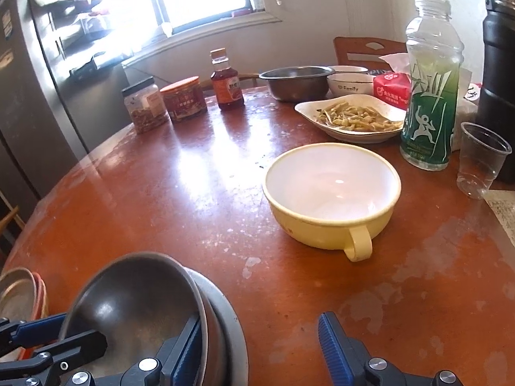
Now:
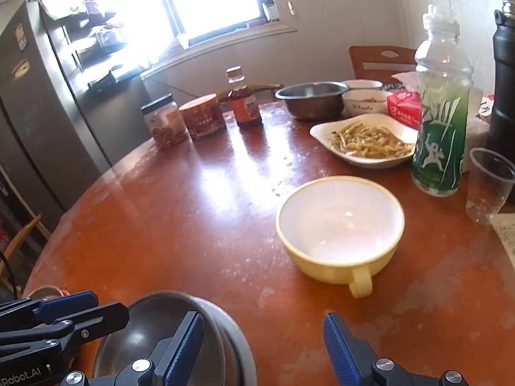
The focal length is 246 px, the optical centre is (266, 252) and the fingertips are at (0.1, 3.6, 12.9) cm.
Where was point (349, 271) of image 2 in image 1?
[346, 230]
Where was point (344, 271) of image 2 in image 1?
[340, 231]
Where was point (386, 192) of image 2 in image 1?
[378, 156]
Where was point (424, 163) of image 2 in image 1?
[415, 135]
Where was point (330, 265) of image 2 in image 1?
[325, 223]
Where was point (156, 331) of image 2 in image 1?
[132, 301]
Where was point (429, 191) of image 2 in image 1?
[419, 165]
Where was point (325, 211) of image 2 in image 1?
[315, 177]
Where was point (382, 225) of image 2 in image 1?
[376, 189]
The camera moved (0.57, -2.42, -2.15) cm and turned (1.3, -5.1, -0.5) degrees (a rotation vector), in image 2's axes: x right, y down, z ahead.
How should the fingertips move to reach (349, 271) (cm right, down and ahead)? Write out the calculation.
Match in image 1: (346, 230)
Lens distortion: small
With the camera's turn undone = (346, 230) rotated by (-1.3, 5.1, 0.5) degrees = (371, 236)
Disparity in y = 236 - 271 = -35 px
Pixels from centre = 236 - 252 = -16 px
Depth = (focal length * move down - pixels from centre * move ahead) / disparity = (246 * (-2.42) - (-16) * (-2.15)) / (-35) = (-595.32 - 34.4) / (-35) = -629.72 / (-35) = 18.0 cm
Right of the camera ~ 6.4 cm
Down from the camera ~ 1.4 cm
From the fingertips = (right, down, depth) - fingertips = (6.4, 1.4, 18.0) - (0.1, 3.6, 12.9) = (6.3, -2.2, 5.1) cm
If I closed now, would that point be between the fingertips? no
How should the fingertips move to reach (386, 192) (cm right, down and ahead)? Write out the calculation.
Match in image 1: (378, 156)
Lens distortion: too large to triangulate
Depth by eye ~ 20.5 cm
Right of the camera ~ 11.3 cm
Down from the camera ~ -5.7 cm
From the fingertips = (right, down, depth) - fingertips = (11.3, -5.7, 20.5) - (0.1, 3.6, 12.9) = (11.2, -9.3, 7.6) cm
If I closed now, would that point be between the fingertips? no
